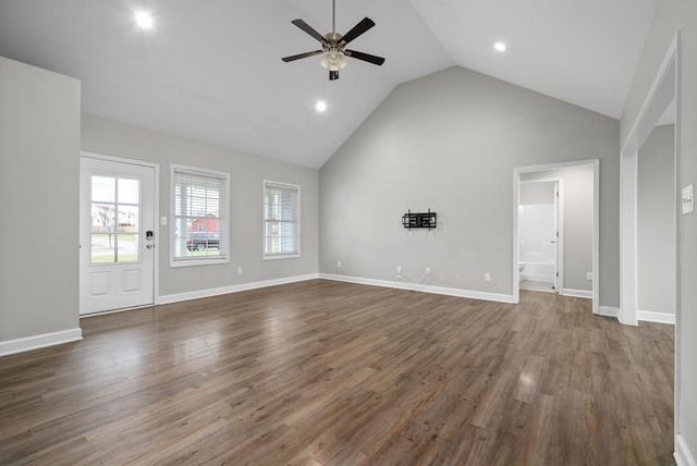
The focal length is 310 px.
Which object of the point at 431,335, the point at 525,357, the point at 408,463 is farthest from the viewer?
the point at 431,335

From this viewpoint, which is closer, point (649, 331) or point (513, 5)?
point (513, 5)

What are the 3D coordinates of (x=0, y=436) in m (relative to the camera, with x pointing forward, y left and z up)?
(1.75, 1.94, -1.13)

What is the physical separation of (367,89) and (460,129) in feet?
6.31

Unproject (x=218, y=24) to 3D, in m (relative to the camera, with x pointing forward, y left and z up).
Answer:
(3.82, 1.58, 2.54)

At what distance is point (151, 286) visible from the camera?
4.83 metres

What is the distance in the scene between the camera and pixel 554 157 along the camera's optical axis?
469cm

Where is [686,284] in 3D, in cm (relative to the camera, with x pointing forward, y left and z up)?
(149, -160, -24)

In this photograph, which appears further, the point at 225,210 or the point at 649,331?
the point at 225,210

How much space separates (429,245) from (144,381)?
187 inches

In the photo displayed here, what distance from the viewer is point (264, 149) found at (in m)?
6.24

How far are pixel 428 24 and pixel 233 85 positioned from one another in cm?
296

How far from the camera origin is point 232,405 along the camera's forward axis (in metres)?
2.05

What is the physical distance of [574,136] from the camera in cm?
453

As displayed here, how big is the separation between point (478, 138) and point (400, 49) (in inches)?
77.4

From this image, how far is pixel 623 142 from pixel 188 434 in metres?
5.21

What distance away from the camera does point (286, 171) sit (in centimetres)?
690

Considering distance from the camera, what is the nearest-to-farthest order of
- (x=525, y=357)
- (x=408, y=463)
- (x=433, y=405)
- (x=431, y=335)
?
(x=408, y=463), (x=433, y=405), (x=525, y=357), (x=431, y=335)

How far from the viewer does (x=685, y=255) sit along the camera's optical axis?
1.52m

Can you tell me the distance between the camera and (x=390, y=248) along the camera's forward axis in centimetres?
645

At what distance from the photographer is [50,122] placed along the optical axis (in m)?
3.11

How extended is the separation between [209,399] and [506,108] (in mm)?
5550
